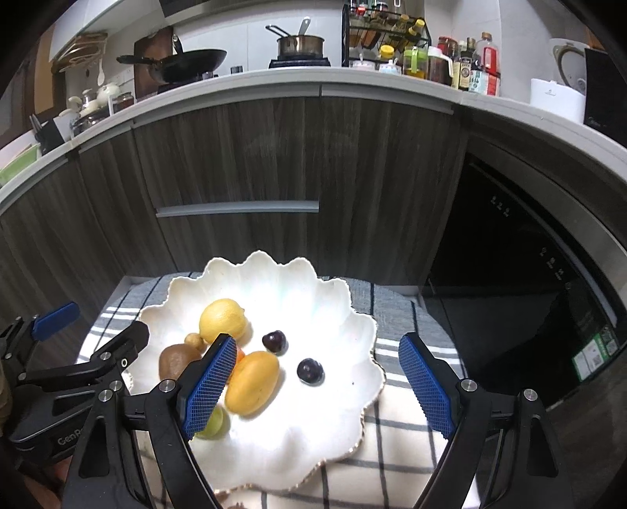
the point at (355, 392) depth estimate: 0.219m.
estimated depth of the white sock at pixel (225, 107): Not visible.
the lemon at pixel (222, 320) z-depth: 0.256m.
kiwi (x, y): (178, 358)
